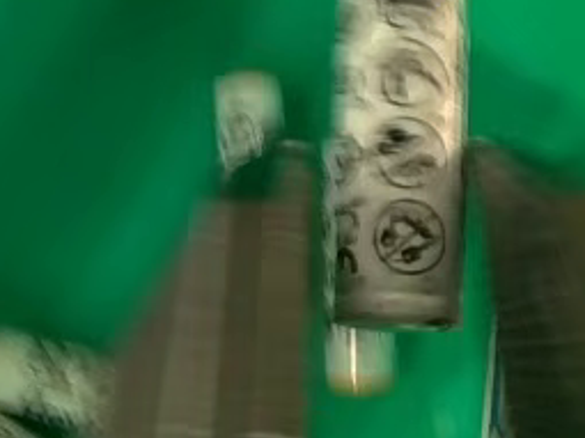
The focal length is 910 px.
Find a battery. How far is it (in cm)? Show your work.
Position in the image: (395, 113)
Opposite edges: (334, 112), (465, 114)
Apparent span = √((465 - 334)² + (114 - 112)²) = 131 px
Actual span ≈ 1.4 cm
Distance from the camera = focal length × actual span / apparent span = 910 × 1.4 / 131 = 9.7 cm
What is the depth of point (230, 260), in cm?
7.0
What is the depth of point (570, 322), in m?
0.067
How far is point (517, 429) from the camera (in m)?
0.074
